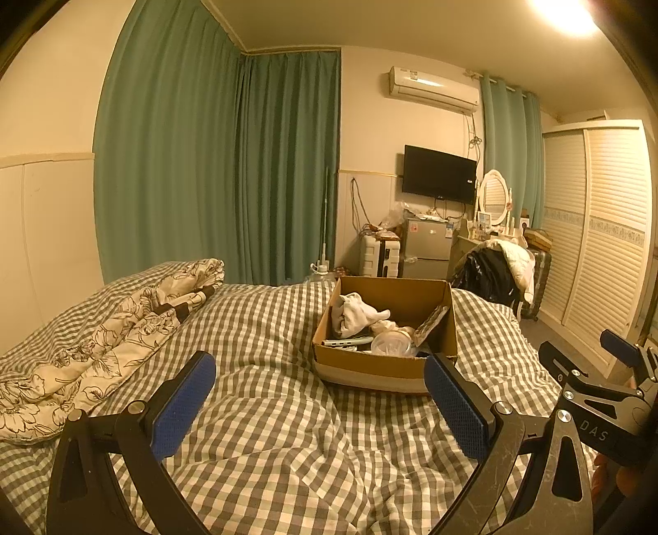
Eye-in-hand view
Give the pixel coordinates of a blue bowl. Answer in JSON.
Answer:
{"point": null}
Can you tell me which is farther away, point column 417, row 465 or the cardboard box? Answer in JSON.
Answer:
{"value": "cardboard box"}
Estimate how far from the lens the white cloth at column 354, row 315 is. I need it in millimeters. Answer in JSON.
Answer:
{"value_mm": 423}
